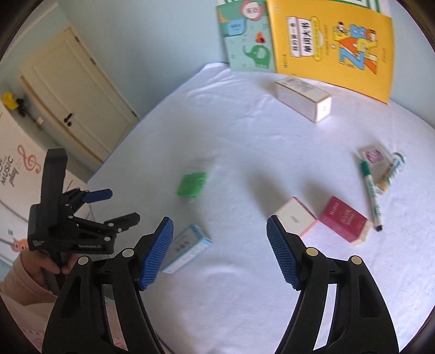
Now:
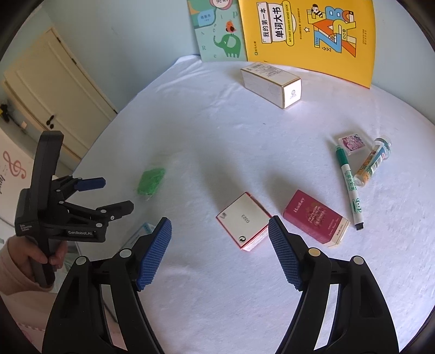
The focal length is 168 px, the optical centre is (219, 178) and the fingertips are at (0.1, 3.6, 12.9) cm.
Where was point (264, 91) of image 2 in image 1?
[297, 105]
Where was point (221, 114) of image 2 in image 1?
[258, 124]
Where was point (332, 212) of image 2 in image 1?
[359, 215]
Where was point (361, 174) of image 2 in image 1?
[381, 184]
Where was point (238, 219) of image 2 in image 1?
[289, 220]
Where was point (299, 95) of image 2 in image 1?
[329, 111]
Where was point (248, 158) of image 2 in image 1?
[286, 167]
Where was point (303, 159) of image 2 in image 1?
[333, 170]
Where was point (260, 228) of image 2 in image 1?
[305, 228]
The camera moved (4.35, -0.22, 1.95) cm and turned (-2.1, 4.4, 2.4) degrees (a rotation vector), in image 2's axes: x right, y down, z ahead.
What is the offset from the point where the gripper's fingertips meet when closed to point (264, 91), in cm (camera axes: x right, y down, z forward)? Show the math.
Match in image 1: (297, 105)
Lens distortion: too large to triangulate
Estimated depth ≈ 26.1 cm
Right of the camera ≈ 7.9 cm
Down from the camera ≈ -15.5 cm
Offset = (right, down, depth) - fingertips = (7.9, -15.5, 26.1) - (0.1, 3.6, 12.9) = (7.8, -19.1, 13.2) cm
Is that point where the fingertips would close? no
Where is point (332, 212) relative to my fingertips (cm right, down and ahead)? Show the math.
Match in image 1: (359, 215)
Lens distortion: too large to triangulate
Estimated depth ≈ 13.5 cm
Right of the camera ≈ 11.0 cm
Down from the camera ≈ 3.3 cm
Offset = (right, down, depth) - fingertips = (11.0, 3.3, 13.5) - (0.1, 3.6, 12.9) = (10.9, -0.3, 0.6) cm
Is that point where the fingertips would close? no
